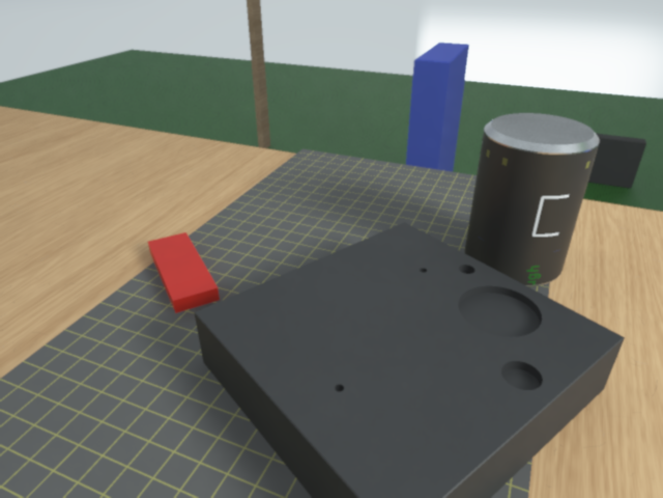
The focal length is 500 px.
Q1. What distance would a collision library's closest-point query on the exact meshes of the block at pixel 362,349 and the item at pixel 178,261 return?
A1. 5.0 centimeters

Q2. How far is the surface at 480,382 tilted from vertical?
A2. 90°

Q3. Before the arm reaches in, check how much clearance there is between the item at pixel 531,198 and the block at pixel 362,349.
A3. 3.4 centimeters

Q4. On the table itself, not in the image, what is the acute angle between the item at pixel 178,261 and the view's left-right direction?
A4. 62°

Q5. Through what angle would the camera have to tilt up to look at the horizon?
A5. 32°

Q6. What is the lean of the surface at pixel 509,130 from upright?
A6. 90°

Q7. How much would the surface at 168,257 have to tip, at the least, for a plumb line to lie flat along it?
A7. 90°

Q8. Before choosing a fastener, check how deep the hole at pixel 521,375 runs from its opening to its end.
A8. 0.5 centimeters

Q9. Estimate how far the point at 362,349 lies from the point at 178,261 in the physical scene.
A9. 18.5 centimeters

